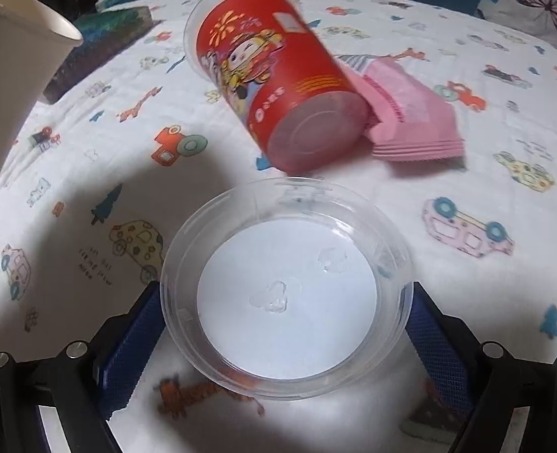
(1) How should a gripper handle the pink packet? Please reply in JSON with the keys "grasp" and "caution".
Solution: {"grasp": "Pinch the packet gently across its body.", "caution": "Avoid squeezing or pulling hard, as the thin wrapper could crumple or tear, and take care not to disturb the cylindrical item it is touching."}
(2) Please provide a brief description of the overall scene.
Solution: A round, clear object lies between two dark gripper fingers on a white surface patterned with colourful cartoon vehicles. Behind it are a red cylindrical container with cartoon artwork, lying on its side, and a pink packet. Part of a pale object is also visible at the left edge.
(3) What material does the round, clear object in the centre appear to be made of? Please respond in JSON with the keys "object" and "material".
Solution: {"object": "round, clear object in the centre", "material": "transparent plastic, by appearance"}
(4) Which is closer to where the photo was taken from, pixel <123, 424> or the pink packet at pixel <408, 112>?
Solution: pixel <123, 424>
